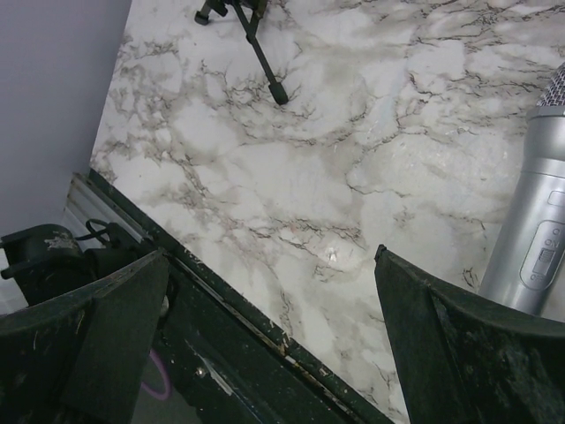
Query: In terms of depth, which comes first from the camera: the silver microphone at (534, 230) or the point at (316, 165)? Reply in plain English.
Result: Of the point at (316, 165) and the silver microphone at (534, 230), the one nearer the lens is the silver microphone at (534, 230).
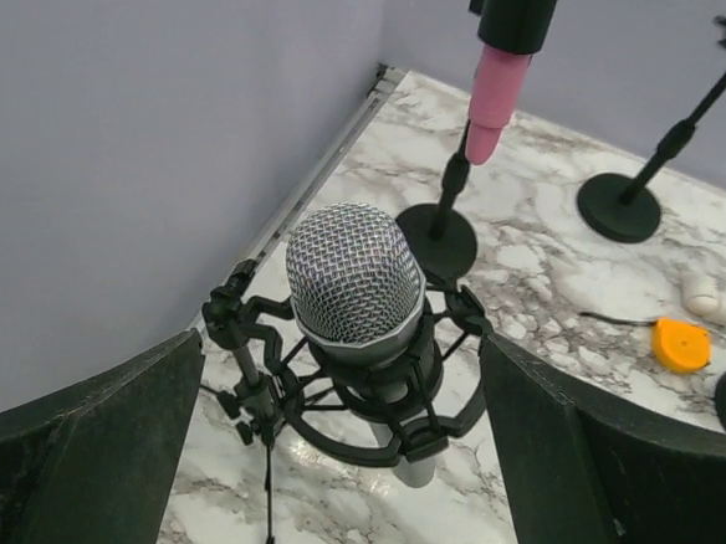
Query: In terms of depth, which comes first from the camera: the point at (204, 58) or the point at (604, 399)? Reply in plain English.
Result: Of the point at (604, 399) and the point at (204, 58), the one nearer the lens is the point at (604, 399).
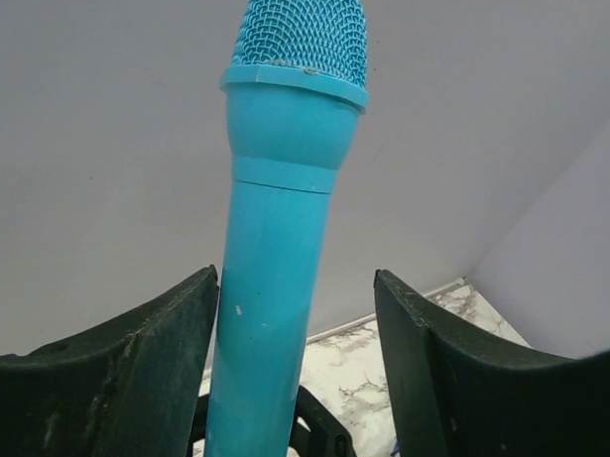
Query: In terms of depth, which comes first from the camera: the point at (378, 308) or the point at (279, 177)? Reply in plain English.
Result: Of the point at (279, 177) and the point at (378, 308), the one nearer the lens is the point at (279, 177).
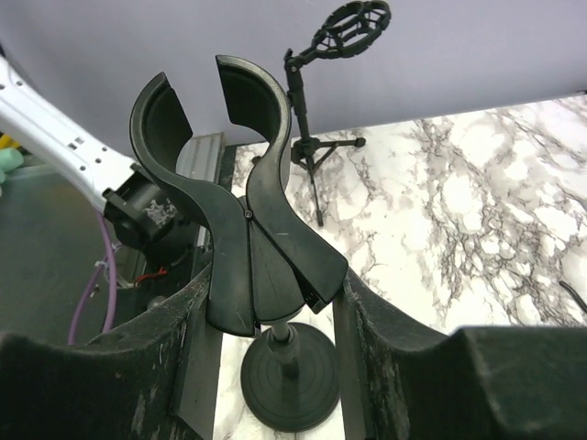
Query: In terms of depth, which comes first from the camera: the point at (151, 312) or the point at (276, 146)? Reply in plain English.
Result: Of the point at (276, 146) and the point at (151, 312), the one nearer the lens is the point at (151, 312).
